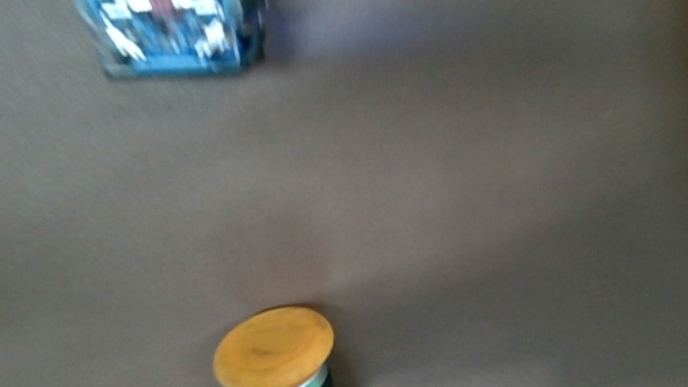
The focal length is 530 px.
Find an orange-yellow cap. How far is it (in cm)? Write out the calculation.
Pixel: (276, 349)
Opposite edges: (219, 379), (328, 325)
Apparent size = √((328 - 219)² + (379 - 325)²) = 122 px
Physical size ≈ 3.7 cm
Distance = focal length × physical size / apparent size = 530 × 3.7 / 122 = 16.1 cm
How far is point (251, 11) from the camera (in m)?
0.124
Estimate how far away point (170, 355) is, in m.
0.194
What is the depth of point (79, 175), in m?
0.164
